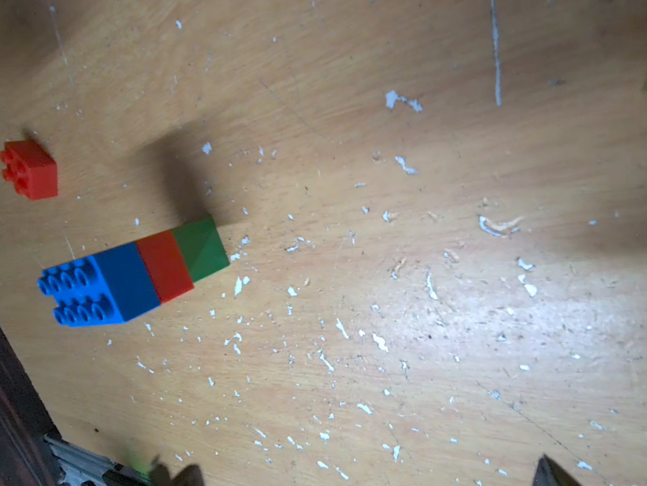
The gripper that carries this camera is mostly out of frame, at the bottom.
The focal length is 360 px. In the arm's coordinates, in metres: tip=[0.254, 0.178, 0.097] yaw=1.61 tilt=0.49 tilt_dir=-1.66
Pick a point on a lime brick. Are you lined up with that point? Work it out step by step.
Lime brick: at (197, 237)
Where the gripper would land: (452, 322)
Gap right in the image: about -0.148 m
Gap up in the image: about 0.022 m
Image right, in the arm's axes = (cos(yaw), sin(yaw)) = (cos(1.61), sin(1.61)) = (-0.039, 0.999)
Image up, in the arm's axes = (-sin(yaw), cos(yaw)) = (-0.999, -0.039)
Move = gap right * image right + gap up * image up = -0.148 * (-0.039, 0.999) + 0.022 * (-0.999, -0.039) = (-0.016, -0.149) m
Target = tip + move = (0.254, 0.178) + (-0.016, -0.149) = (0.238, 0.029) m
Length of the move = sqrt((-0.016)^2 + (-0.149)^2) = 0.150 m
Lined up (within 0.02 m)? 0.150 >= 0.02, so no
